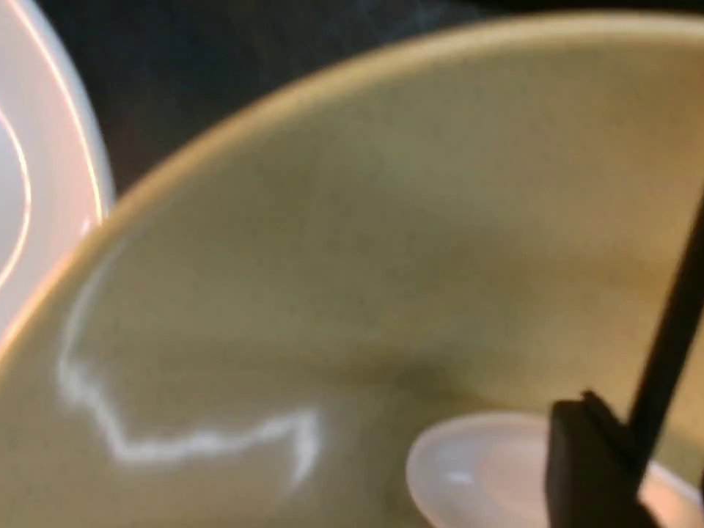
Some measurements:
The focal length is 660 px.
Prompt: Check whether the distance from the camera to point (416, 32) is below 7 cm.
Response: nope

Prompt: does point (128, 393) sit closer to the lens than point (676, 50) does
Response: nope

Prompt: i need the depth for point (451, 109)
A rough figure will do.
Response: about 11 cm

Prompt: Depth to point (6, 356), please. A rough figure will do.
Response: about 11 cm

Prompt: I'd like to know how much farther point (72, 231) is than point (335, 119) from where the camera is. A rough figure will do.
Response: about 8 cm

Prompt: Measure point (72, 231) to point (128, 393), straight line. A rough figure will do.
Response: about 7 cm

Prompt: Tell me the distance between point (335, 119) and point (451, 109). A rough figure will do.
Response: about 2 cm

